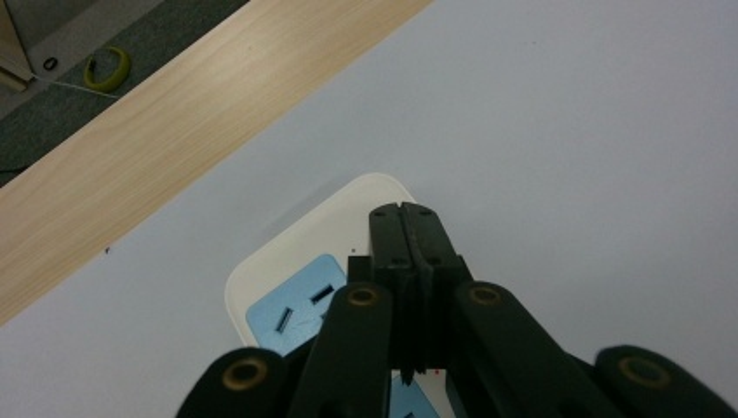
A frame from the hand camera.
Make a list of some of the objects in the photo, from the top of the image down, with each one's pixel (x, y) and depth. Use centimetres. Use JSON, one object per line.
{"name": "yellow-green tape roll", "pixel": [122, 70], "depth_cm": 117.3}
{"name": "white plastic tray", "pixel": [338, 227], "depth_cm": 12.3}
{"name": "light blue plastic block", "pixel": [289, 314], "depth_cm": 11.7}

